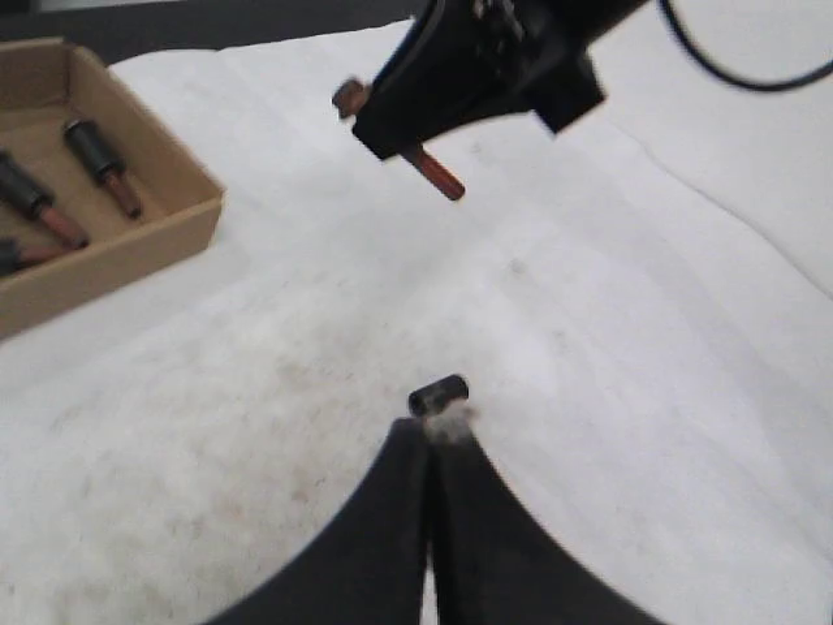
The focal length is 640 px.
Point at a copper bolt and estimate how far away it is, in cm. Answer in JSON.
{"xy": [113, 182], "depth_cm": 38.1}
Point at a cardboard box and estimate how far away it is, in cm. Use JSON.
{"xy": [56, 83], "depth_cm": 40.6}
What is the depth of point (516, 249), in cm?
51.5
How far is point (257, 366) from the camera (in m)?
0.350
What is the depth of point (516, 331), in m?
0.450
